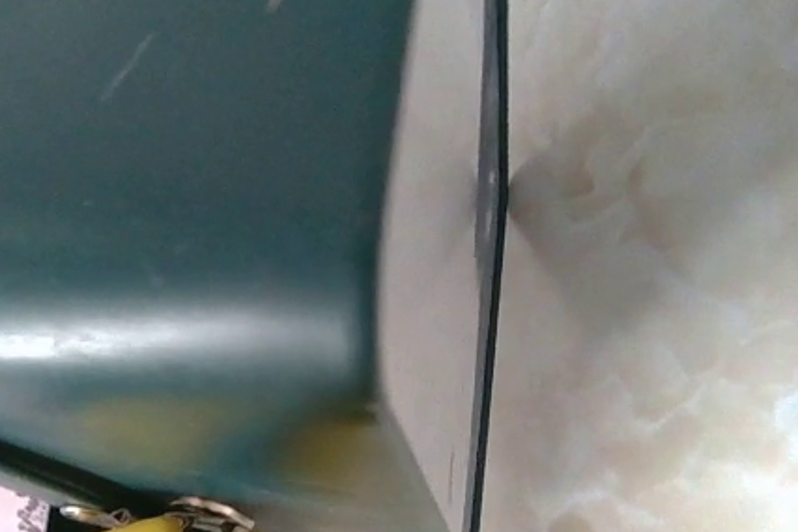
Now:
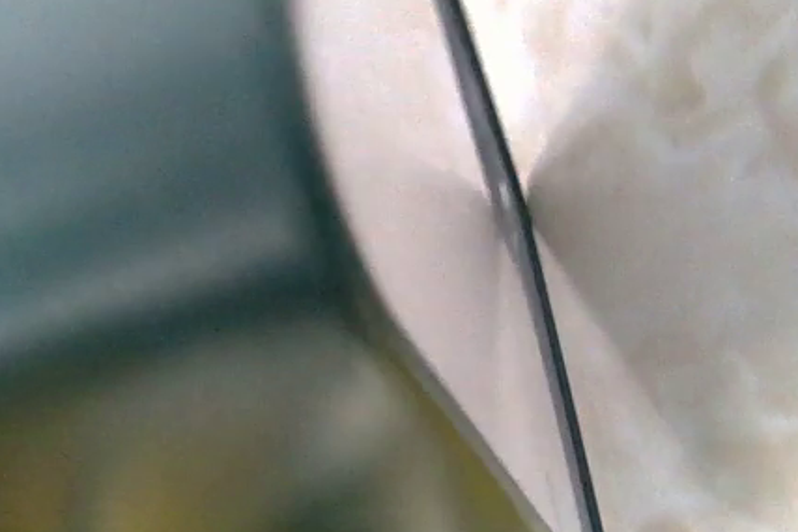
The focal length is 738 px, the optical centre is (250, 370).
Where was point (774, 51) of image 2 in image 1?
[637, 154]
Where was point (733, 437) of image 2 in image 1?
[617, 441]
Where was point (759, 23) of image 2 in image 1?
[627, 134]
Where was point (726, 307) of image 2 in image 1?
[610, 340]
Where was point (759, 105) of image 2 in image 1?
[629, 191]
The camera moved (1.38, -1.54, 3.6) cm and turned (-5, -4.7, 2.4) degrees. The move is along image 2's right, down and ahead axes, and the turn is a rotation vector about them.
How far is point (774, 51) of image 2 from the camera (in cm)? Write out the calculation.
In image 1: (637, 154)
Lens distortion: small
Without the rotation = (637, 154) rotated by (5, 4.7, -2.4) degrees = (720, 50)
Disparity in x = 720 - 774 = -54 px
Pixels from centre = 720 - 250 = 470 px
Depth = (focal length * move right - pixels from centre * move ahead) / disparity = (738 * 1.38 - 470 * 3.6) / (-54) = (1018.44 - 1692) / (-54) = -673.56 / (-54) = 12.5 cm
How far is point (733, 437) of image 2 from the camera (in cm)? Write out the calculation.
In image 1: (617, 441)
Lens distortion: small
Without the rotation = (617, 441) rotated by (5, 4.7, -2.4) degrees = (696, 361)
Disparity in y = 361 - 437 = -76 px
Pixels from centre = 361 - 370 = -9 px
Depth = (focal length * move down - pixels from centre * move ahead) / disparity = (738 * (-1.54) - (-9) * 3.6) / (-76) = (-1136.52 - (-32.4)) / (-76) = -1104.12 / (-76) = 14.5 cm
